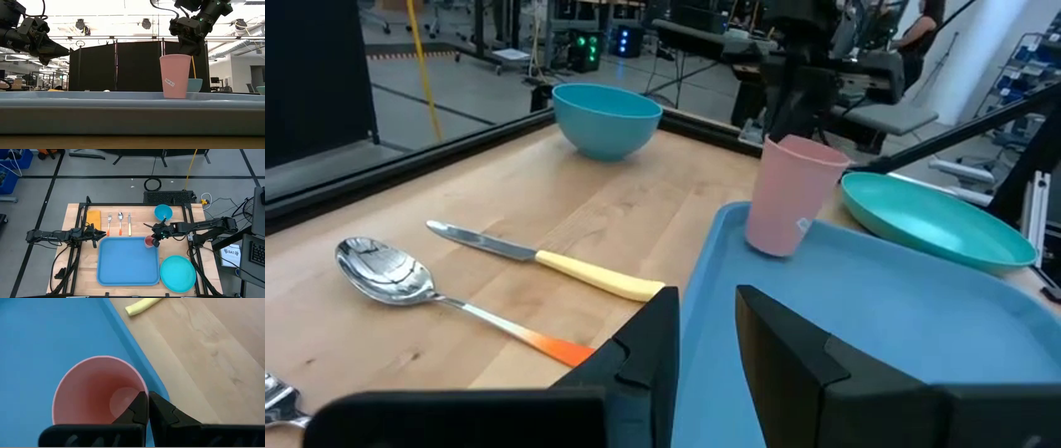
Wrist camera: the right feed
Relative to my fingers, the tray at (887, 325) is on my right.
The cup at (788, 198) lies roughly 0.296 m from the fingertips.
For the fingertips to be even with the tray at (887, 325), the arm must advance 0.221 m.
